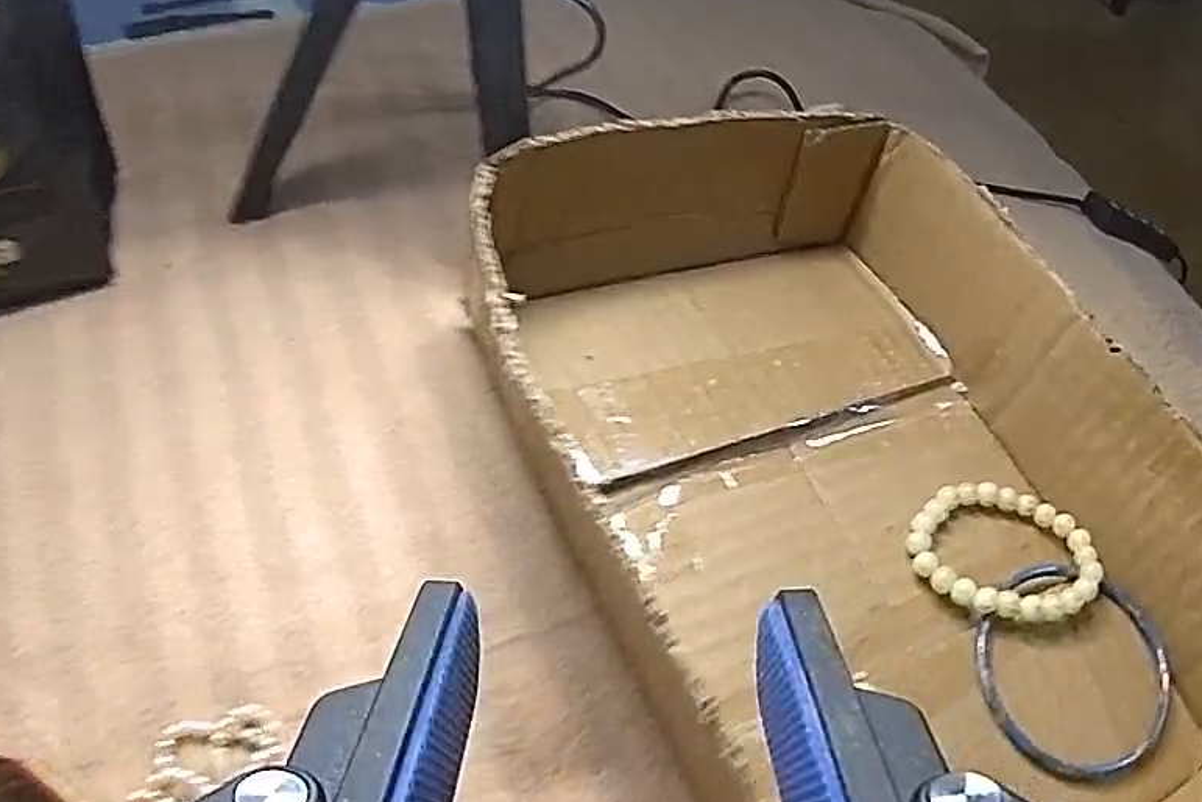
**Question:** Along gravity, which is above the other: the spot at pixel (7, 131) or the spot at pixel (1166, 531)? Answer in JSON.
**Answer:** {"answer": "spot at pixel (7, 131)"}

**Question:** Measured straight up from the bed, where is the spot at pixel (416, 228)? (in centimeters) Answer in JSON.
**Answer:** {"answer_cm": 0.0}

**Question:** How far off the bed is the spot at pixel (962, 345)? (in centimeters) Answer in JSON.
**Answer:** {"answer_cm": 1.8}

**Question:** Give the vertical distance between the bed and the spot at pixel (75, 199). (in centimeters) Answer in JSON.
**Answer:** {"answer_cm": 3.7}

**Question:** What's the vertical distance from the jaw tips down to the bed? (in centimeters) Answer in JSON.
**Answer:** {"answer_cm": 11.7}

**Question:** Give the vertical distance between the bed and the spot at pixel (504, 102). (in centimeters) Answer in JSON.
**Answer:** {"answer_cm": 7.0}

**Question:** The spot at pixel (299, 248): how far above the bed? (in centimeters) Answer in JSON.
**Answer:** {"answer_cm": 0.0}

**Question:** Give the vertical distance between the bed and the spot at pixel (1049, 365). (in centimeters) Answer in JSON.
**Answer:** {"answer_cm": 4.1}

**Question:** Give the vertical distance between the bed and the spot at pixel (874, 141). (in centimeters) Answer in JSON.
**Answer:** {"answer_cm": 5.7}

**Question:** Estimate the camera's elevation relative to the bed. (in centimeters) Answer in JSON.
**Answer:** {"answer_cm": 23.5}

